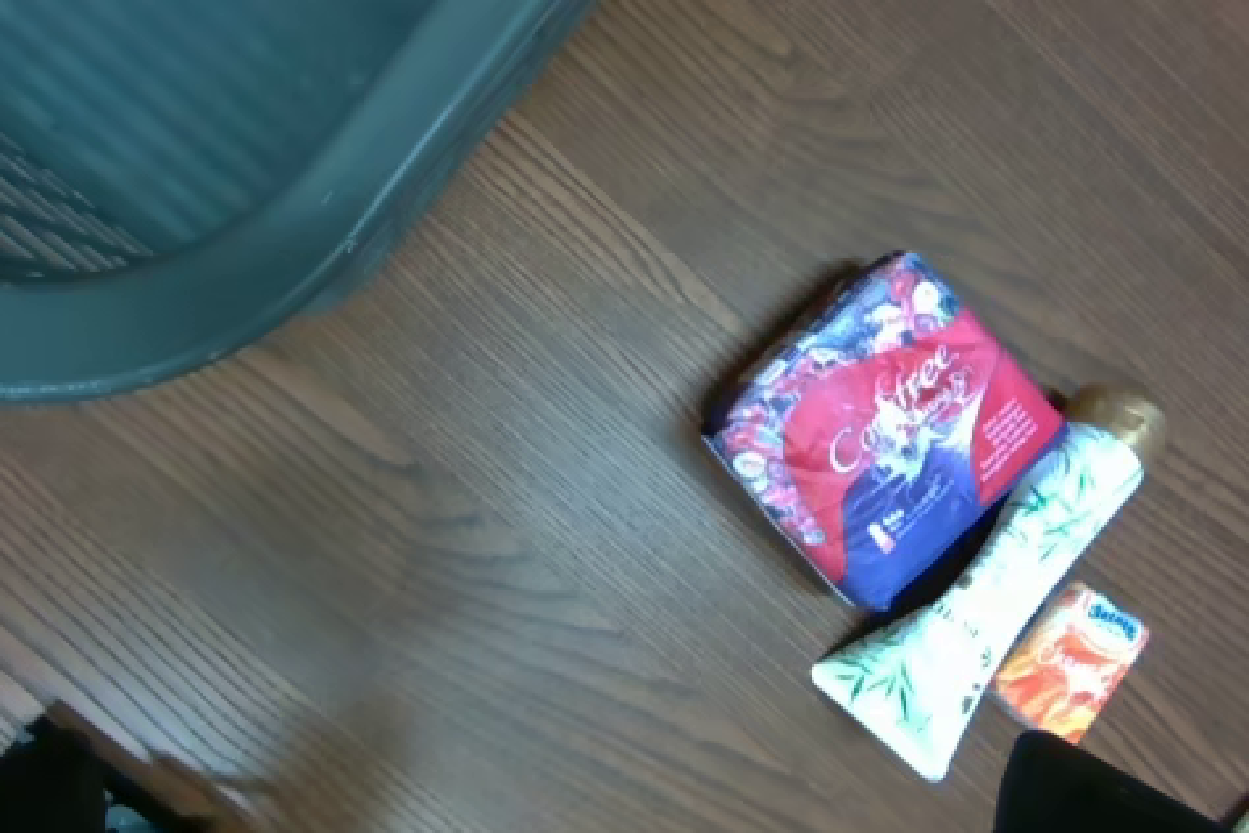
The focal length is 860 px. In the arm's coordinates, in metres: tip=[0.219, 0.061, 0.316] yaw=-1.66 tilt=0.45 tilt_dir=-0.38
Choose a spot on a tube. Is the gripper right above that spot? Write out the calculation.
Tube: pixel (910, 676)
Going straight down, the gripper lands at: (443, 530)
Error right in the image ≈ 0.219 m
Error up in the image ≈ -0.066 m
Image right, in the arm's axes = (cos(yaw), sin(yaw)) = (cos(-1.66), sin(-1.66)) = (-0.089, -0.996)
Image up, in the arm's axes = (-sin(yaw), cos(yaw)) = (0.996, -0.089)
Move = error right * image right + error up * image up = 0.219 * (-0.089, -0.996) + (-0.066) * (0.996, -0.089) = (-0.085, -0.212) m
New position = tip + move = (0.219, 0.061) + (-0.085, -0.212) = (0.134, -0.151) m
Length of the move = sqrt((-0.085)^2 + (-0.212)^2) = 0.228 m
Lined up (within 0.02 m)? 0.228 >= 0.02, so no
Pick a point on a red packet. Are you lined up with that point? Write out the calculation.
Red packet: pixel (1068, 662)
Going straight down, the gripper lands at: (443, 530)
Error right in the image ≈ 0.311 m
Error up in the image ≈ -0.065 m
Image right, in the arm's axes = (cos(yaw), sin(yaw)) = (cos(-1.66), sin(-1.66)) = (-0.089, -0.996)
Image up, in the arm's axes = (-sin(yaw), cos(yaw)) = (0.996, -0.089)
Move = error right * image right + error up * image up = 0.311 * (-0.089, -0.996) + (-0.065) * (0.996, -0.089) = (-0.092, -0.304) m
New position = tip + move = (0.219, 0.061) + (-0.092, -0.304) = (0.127, -0.243) m
Length of the move = sqrt((-0.092)^2 + (-0.304)^2) = 0.318 m
Lined up (within 0.02 m)? 0.318 >= 0.02, so no
